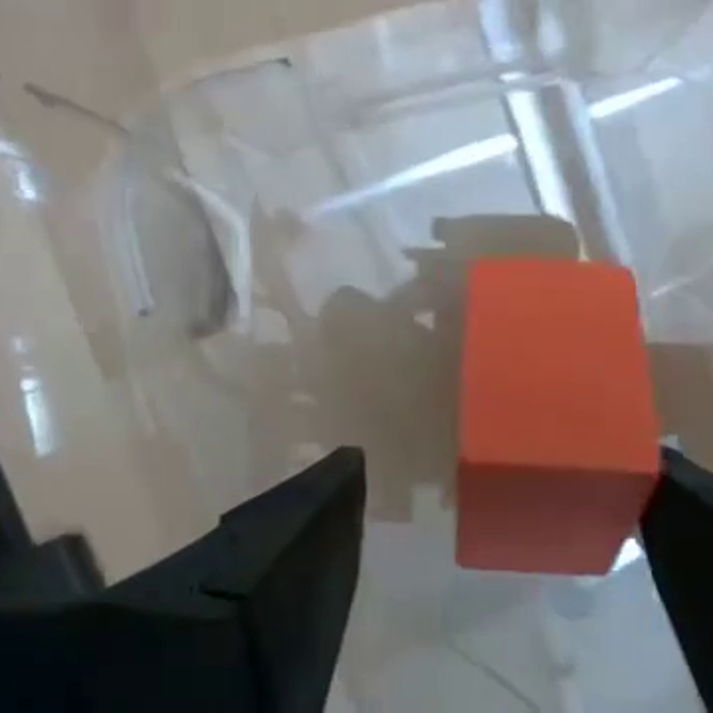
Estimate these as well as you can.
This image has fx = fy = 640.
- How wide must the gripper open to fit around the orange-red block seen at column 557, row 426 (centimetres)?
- Roughly 2.8cm.
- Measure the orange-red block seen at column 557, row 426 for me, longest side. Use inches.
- Approximately 2.0in.
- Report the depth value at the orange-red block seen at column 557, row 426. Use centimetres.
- Depth: 9.2cm.
